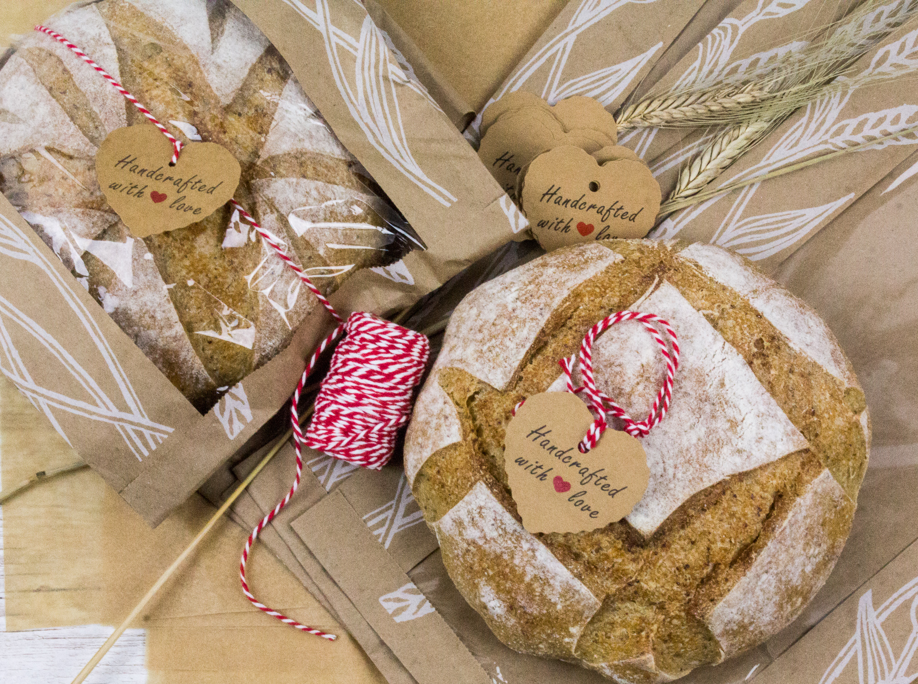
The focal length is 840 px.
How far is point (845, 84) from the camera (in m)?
0.43
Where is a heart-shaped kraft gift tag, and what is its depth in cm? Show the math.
Position in the image: (159, 181)
Edges: (95, 170), (235, 188)
Size in the image = sqrt((235 - 95)**2 + (188 - 170)**2) = 141 px
True size ~ 6.4 cm
Distance from the camera = focal length * true size / size in the image = 840 * 6.4 / 141 = 38.1 cm
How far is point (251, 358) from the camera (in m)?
0.41
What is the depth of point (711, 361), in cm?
36.7
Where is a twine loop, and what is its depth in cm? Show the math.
Position in the image: (607, 401)
Edges: (584, 452), (650, 313)
Size in the image = sqrt((650 - 584)**2 + (452 - 313)**2) = 154 px
True size ~ 6.6 cm
Distance from the camera = focal length * true size / size in the image = 840 * 6.6 / 154 = 36.0 cm
